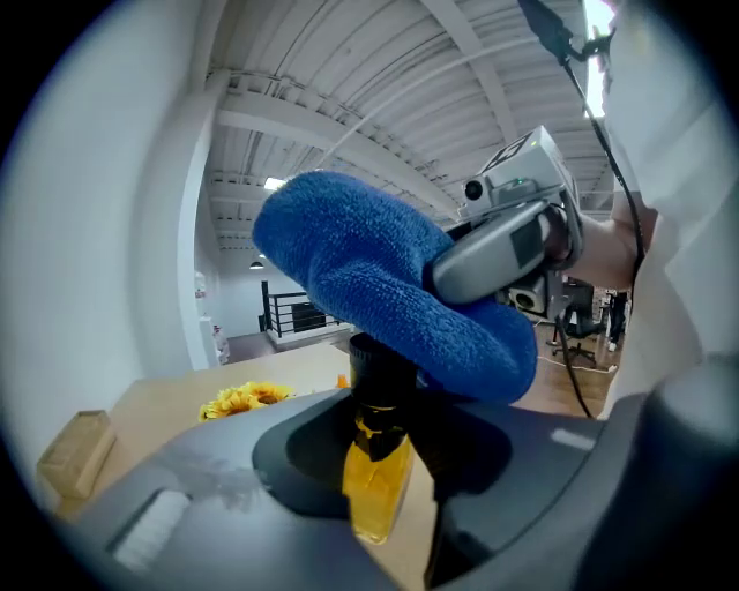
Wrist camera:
Input: I'd like to know the distance between the spot at pixel <346, 306> and the spot at pixel <290, 163>. Measure in inches. Digits only.
Output: 121.3
Input: Give the 3D distance separating the spot at pixel <301, 196> and the spot at pixel <232, 171>. Measure in inches. Digits only.
Output: 132.4
Input: Let me know the depth of the spot at pixel <346, 306>. Measure in inches. Digits only.
Output: 3.1
Input: Can you tell if the spot at pixel <415, 193> is closer to the camera than the spot at pixel <417, 324>? Yes or no?
Output: no
Input: closer to camera: the spot at pixel <463, 368> or the spot at pixel <232, 171>?
Output: spot at pixel <463, 368>
